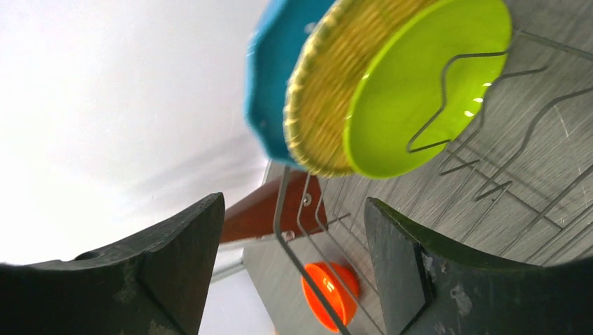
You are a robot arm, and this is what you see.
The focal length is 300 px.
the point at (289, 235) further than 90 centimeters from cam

No.

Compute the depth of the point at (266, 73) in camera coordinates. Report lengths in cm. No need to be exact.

20

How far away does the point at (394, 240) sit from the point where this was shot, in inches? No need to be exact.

4

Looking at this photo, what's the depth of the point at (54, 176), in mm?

444

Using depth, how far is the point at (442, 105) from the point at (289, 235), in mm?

328

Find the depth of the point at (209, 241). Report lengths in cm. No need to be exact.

13

